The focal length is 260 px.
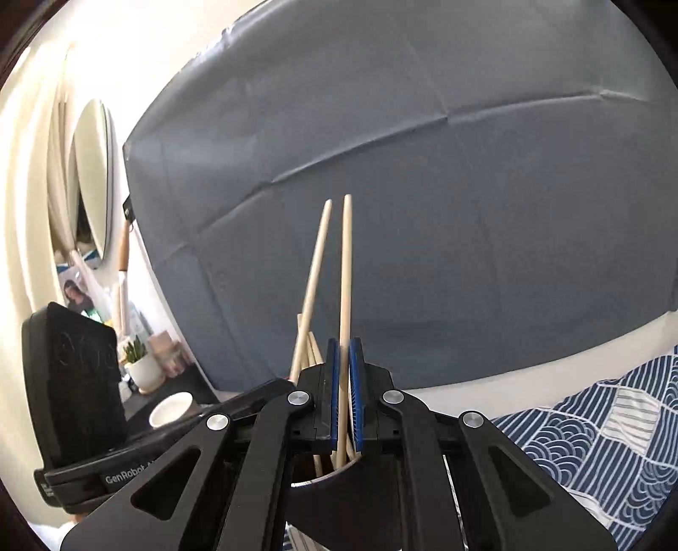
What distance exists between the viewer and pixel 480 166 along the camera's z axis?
20.5 centimetres

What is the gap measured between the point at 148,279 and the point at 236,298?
0.988ft

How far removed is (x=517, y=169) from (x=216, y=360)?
1.859ft

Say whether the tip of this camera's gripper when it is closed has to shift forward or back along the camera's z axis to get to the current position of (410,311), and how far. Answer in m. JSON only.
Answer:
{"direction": "forward", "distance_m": 0.156}

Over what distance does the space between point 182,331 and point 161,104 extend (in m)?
0.468

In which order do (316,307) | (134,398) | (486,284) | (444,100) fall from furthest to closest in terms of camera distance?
(134,398) > (316,307) > (486,284) > (444,100)

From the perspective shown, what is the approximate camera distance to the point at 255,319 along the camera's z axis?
0.376 m

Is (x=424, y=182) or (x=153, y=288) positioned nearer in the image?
(x=424, y=182)

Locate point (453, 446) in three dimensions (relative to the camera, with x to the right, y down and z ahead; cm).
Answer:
(3.5, 5.0, 6.2)

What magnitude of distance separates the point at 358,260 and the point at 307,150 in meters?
0.135

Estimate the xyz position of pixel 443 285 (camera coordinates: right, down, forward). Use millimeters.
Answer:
(112, 4, 261)

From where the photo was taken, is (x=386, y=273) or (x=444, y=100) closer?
(x=444, y=100)

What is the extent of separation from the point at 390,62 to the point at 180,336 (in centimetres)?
61.8

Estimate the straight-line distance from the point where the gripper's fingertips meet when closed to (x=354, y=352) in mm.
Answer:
23

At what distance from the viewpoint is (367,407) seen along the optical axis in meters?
0.077

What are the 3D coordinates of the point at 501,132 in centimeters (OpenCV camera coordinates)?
(15.8, -14.4, 18.3)

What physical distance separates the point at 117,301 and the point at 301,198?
1.444ft

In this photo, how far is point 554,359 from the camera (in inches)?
9.37

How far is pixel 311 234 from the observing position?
0.962 feet

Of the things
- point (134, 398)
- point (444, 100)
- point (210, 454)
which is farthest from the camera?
point (134, 398)

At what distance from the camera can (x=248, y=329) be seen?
39.2cm

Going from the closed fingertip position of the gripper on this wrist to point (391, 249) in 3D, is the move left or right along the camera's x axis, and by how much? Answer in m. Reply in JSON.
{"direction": "right", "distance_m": 0.055}

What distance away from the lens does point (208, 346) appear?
461 millimetres

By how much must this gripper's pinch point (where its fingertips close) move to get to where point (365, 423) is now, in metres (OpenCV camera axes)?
(0.007, 0.006, -0.059)

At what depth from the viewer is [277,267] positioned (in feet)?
1.072

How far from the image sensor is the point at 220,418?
0.214 ft

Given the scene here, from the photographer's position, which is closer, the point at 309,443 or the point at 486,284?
the point at 309,443
